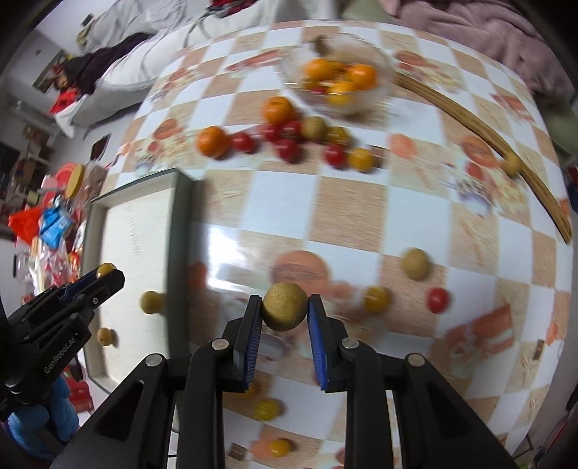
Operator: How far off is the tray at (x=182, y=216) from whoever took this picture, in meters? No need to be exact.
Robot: 0.21 meters.
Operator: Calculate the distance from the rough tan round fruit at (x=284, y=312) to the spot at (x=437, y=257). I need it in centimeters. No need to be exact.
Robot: 14 centimeters.
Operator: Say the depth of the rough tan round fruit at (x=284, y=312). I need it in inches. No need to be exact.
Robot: 4 inches.
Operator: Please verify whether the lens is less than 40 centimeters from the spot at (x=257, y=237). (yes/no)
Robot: Yes.
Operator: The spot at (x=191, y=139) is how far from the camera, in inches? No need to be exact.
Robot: 10 inches.
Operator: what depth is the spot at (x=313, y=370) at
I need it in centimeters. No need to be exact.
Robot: 17 centimeters.
